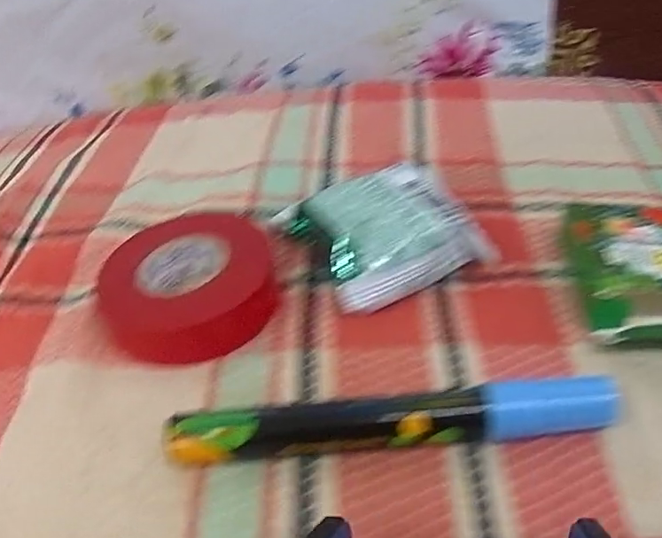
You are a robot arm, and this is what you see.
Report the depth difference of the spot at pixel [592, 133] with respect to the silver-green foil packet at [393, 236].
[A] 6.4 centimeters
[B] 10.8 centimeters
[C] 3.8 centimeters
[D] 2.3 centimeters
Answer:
B
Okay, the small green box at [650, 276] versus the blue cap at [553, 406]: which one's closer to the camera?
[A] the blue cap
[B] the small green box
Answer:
A
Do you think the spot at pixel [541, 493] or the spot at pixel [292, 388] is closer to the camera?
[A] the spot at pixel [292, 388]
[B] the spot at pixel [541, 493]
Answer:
B
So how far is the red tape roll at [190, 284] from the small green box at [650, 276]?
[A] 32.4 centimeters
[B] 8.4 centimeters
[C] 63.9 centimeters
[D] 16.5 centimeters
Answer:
D
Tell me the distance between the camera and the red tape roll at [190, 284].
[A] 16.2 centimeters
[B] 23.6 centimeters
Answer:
B
